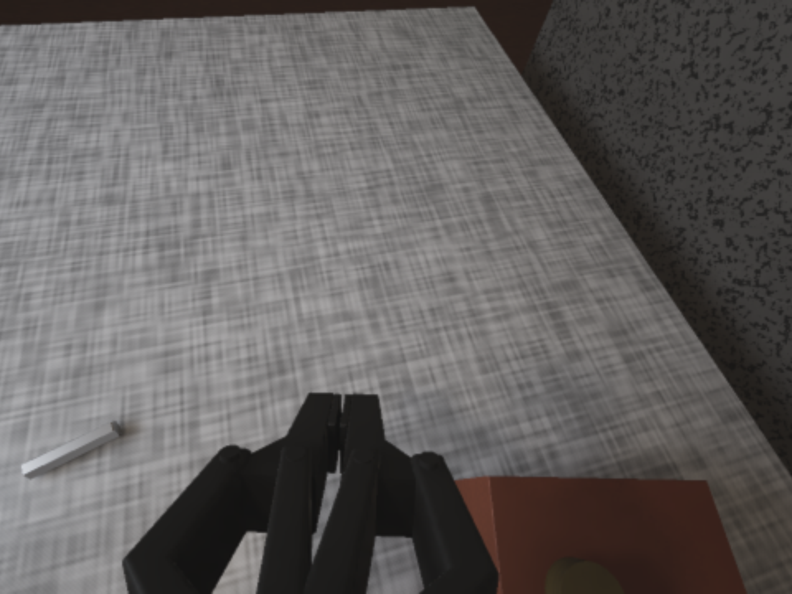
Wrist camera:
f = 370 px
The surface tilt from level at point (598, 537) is 0°.
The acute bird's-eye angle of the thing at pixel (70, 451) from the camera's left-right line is 32°.
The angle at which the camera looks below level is 61°.
